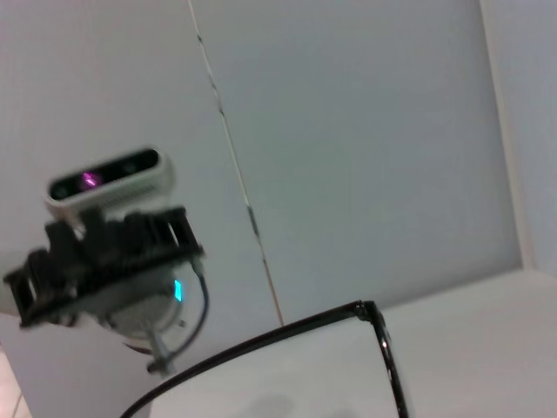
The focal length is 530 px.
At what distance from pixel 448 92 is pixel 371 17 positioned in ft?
0.51

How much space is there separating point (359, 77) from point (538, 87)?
0.752ft

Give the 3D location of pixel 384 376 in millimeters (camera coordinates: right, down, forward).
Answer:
(118, 197, 628)

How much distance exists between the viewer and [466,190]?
0.80 m

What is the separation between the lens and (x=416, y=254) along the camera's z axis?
81.2 cm

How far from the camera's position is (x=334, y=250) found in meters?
0.79

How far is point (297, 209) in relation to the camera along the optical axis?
2.513 ft

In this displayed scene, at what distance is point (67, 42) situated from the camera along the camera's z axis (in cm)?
66.7

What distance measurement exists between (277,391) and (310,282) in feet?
0.62

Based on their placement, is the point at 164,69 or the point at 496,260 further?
the point at 496,260

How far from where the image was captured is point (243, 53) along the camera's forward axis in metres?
0.71

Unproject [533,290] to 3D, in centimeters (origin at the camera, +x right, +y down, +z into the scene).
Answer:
(35.1, 11.3, 75.1)

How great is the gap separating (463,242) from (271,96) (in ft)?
1.22

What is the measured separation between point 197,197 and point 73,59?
0.23 metres

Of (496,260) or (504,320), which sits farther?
(496,260)

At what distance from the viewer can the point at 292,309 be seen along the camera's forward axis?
0.79 metres

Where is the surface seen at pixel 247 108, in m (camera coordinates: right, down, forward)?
(-0.051, -0.140, 0.724)

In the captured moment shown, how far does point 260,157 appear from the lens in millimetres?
741

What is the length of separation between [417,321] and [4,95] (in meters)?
0.62

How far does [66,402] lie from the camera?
0.75 meters
